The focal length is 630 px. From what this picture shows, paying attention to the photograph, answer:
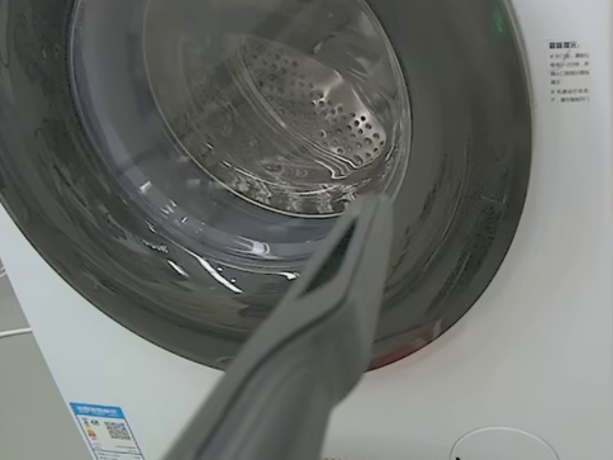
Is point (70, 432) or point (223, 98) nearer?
point (223, 98)

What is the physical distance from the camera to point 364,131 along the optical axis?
57.1 cm

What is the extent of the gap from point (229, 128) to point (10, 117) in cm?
17.2

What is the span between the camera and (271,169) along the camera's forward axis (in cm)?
62.5

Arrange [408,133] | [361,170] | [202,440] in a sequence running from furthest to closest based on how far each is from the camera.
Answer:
[361,170] > [408,133] > [202,440]

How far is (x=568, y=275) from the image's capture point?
0.497m

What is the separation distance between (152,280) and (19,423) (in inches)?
22.20

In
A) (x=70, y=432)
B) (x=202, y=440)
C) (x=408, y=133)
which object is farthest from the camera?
(x=70, y=432)

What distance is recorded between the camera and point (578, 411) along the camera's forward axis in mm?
563

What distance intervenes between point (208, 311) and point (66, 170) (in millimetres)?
173

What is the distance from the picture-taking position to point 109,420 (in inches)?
32.03

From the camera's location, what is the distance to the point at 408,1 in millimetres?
414

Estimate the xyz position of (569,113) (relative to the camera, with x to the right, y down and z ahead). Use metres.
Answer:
(0.189, -0.086, 0.431)

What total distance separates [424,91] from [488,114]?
0.053 metres

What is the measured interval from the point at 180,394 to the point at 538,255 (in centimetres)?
42.5

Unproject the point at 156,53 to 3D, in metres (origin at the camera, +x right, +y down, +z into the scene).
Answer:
(-0.128, -0.156, 0.603)

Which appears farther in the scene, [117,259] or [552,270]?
[117,259]

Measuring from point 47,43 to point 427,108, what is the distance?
1.069 feet

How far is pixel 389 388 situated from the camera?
0.632 metres

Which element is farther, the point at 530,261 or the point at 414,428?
the point at 414,428

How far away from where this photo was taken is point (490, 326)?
0.552 m

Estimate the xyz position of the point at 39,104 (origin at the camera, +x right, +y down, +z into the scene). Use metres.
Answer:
(-0.217, -0.108, 0.608)

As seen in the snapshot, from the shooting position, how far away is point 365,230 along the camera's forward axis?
0.105m
